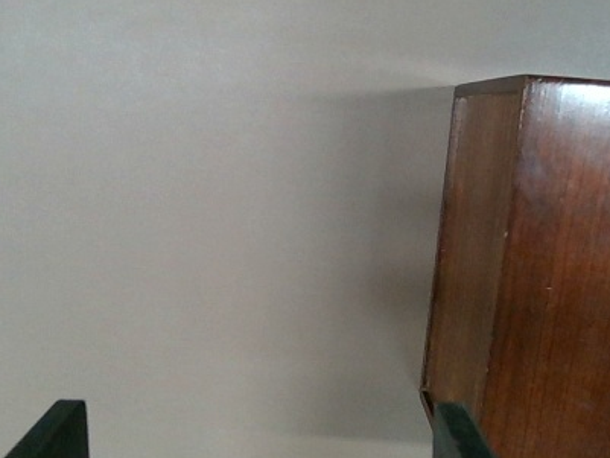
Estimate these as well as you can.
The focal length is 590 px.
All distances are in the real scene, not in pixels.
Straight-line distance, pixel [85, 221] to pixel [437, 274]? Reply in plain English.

It's about 0.390 metres.

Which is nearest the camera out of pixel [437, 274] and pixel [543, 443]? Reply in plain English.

Pixel [543, 443], it seems.

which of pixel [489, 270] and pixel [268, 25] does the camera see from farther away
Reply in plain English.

Probably pixel [268, 25].

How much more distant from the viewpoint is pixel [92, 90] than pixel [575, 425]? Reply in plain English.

Around 0.165 metres deeper.

